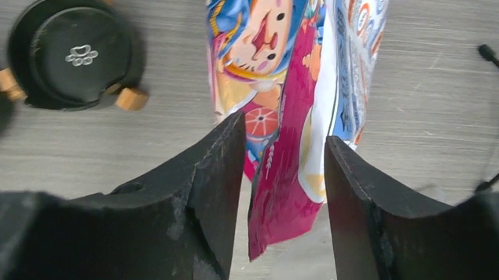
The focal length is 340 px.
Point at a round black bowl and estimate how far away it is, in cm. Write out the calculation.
Pixel: (73, 43)
Endpoints: (9, 63), (137, 38)
Apparent size = sqrt((137 - 9)**2 + (63 - 38)**2) = 130 px
Physical size ~ 13.4 cm
Distance from the camera = focal length * physical size / apparent size = 340 * 13.4 / 130 = 35.0 cm
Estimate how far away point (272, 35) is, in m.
0.220
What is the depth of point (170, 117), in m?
0.417
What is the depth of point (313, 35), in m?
0.150
